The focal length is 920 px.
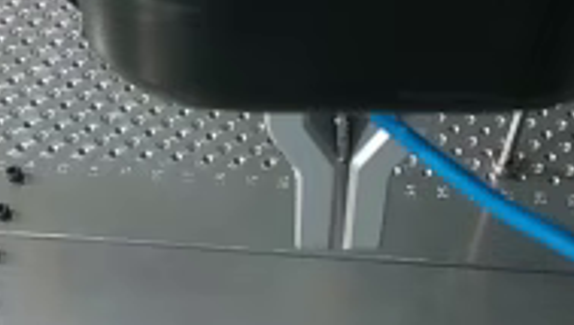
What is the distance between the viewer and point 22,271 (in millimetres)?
525

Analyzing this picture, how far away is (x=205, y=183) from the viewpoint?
22.60 inches

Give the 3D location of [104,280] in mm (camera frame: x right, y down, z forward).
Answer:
(-104, 68, 522)

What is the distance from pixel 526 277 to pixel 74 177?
0.919ft

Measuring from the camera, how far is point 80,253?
1.754 feet

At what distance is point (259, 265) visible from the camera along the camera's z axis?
534 millimetres

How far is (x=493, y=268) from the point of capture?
541 mm

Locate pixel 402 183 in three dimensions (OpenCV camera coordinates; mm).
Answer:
(72, 13, 580)

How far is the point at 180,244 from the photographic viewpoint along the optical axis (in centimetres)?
54.2

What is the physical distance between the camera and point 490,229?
55.9 centimetres

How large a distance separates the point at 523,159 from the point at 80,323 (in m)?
0.30

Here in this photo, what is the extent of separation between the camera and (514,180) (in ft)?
1.92

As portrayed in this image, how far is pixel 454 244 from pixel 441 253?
0.035 ft

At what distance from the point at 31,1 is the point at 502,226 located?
37.8cm

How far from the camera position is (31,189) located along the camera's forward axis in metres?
0.57

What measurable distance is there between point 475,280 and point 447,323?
35 mm

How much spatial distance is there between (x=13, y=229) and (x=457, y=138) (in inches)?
11.29

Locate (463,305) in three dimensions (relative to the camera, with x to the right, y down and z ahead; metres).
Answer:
(0.100, 0.081, 0.522)
